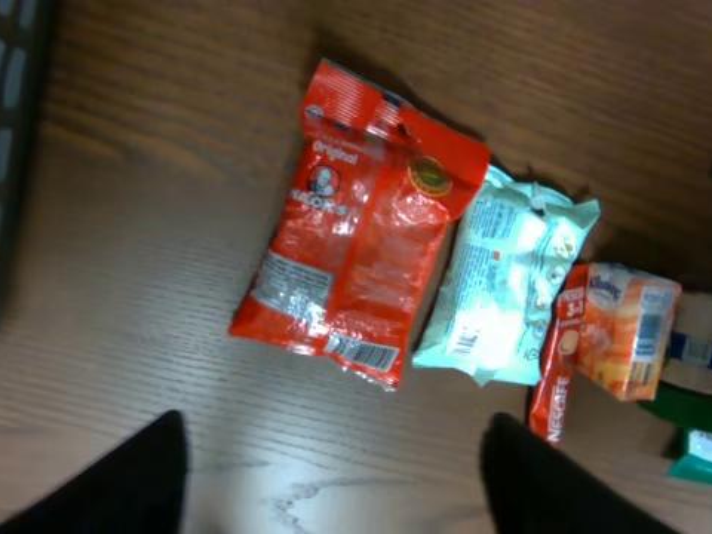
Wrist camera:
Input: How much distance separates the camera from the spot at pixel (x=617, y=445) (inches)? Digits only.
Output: 14.4
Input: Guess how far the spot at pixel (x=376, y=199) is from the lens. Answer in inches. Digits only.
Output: 10.4
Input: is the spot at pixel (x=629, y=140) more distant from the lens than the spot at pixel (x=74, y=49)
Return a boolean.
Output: True
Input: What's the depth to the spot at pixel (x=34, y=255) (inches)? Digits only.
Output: 10.9
